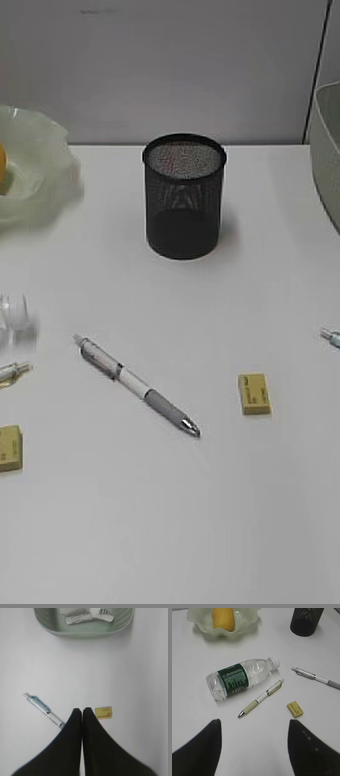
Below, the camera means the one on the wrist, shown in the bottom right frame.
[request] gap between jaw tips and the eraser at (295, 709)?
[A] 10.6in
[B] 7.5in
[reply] A
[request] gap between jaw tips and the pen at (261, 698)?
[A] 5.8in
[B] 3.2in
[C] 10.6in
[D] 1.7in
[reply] C
